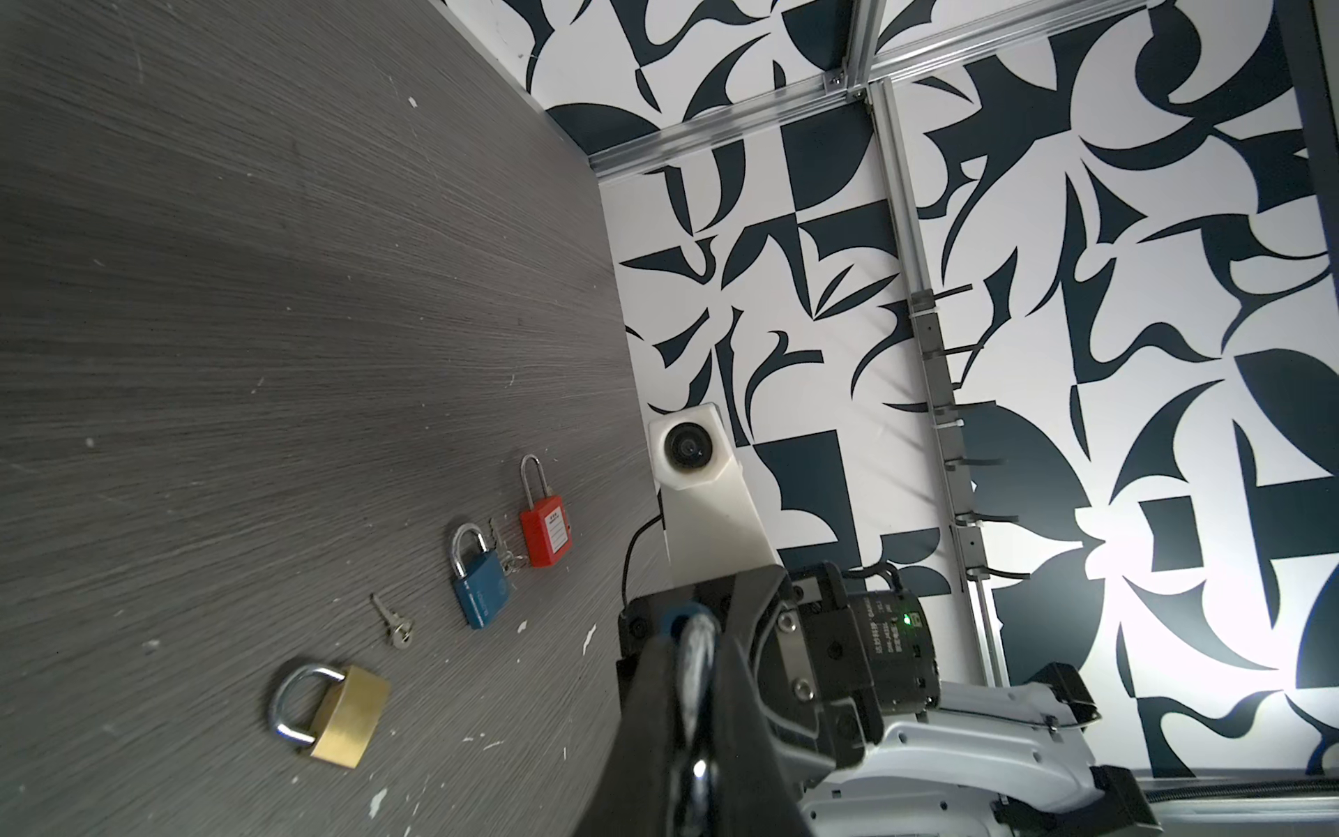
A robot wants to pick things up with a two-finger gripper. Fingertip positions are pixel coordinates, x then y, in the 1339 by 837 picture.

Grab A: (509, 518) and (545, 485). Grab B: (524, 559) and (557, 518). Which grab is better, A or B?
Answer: B

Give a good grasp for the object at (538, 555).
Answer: [[517, 509], [543, 571]]

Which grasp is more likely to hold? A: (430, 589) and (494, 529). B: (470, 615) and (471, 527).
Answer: A

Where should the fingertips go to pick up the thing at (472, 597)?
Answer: [[443, 601], [493, 546]]

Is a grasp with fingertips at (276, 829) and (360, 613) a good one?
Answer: Yes

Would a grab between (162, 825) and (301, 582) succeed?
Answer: No

